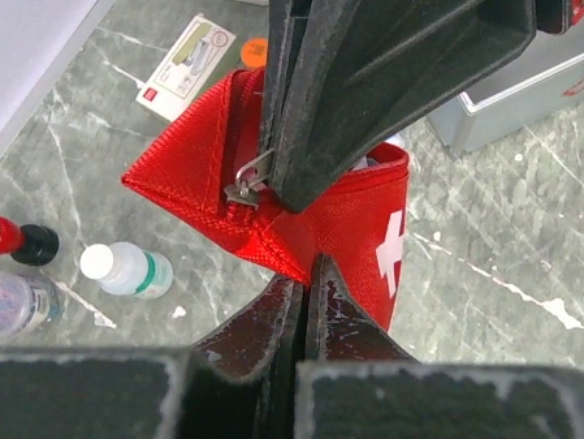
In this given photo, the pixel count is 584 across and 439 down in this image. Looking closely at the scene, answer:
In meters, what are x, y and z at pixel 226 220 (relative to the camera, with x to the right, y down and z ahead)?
(-0.015, 0.000, 0.120)

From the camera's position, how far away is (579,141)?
470mm

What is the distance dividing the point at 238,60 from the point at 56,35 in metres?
0.217

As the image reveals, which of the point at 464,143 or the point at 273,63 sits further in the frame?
the point at 464,143

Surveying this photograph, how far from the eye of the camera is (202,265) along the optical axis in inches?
20.22

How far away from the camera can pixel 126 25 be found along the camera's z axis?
23.18 inches

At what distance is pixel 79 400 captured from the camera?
0.035 metres

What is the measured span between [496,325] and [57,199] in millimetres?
460

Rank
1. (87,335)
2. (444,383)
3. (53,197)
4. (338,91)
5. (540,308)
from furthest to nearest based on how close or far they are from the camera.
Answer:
1. (53,197)
2. (87,335)
3. (540,308)
4. (338,91)
5. (444,383)

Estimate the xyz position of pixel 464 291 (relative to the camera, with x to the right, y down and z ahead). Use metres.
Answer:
(0.161, 0.066, 0.462)

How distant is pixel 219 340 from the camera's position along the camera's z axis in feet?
0.277

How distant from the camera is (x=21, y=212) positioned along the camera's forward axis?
0.561m

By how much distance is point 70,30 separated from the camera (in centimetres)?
59.9

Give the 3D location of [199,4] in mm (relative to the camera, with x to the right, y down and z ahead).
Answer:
(-104, -243, 578)

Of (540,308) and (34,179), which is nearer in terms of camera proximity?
(540,308)

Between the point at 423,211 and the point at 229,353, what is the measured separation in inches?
16.94

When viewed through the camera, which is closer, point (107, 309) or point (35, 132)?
point (107, 309)

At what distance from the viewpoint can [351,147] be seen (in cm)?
13.4

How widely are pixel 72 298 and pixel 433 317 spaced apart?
1.171 ft

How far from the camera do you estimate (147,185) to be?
0.118 metres

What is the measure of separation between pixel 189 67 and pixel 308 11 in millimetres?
434

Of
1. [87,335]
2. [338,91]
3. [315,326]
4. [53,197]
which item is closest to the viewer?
[315,326]

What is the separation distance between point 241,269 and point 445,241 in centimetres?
19.9
